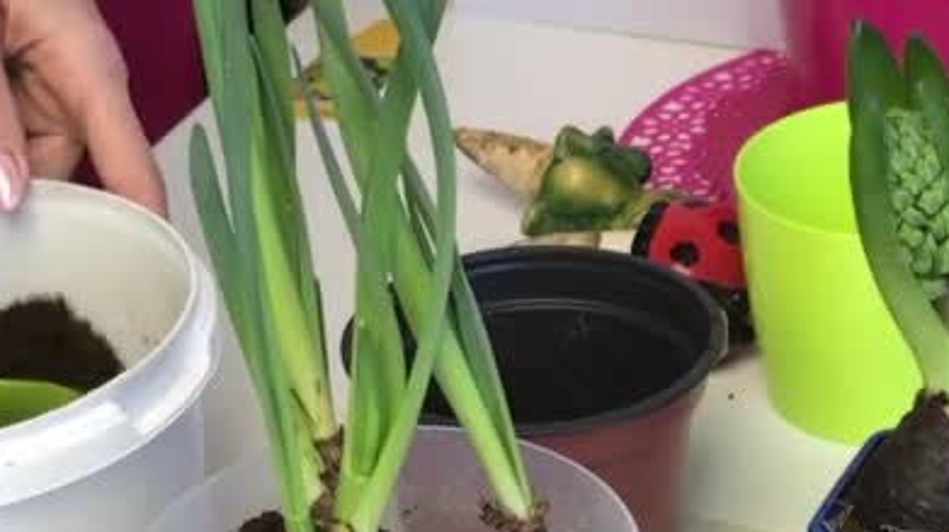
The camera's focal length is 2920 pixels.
**Exceeds 1 in in width: the green frog figurine at 569,178? Reply YES or NO.**
YES

**In the real world, how long is the green frog figurine at 569,178? [inches] Number only.**
3.5

**Give me a length estimate for the ladybug figurine at 702,256. [inches] Number only.**
2.5

**Measure the ladybug figurine at 702,256 to the green plastic flower pot at 833,275, straight line. [inches] Number only.**
4.2

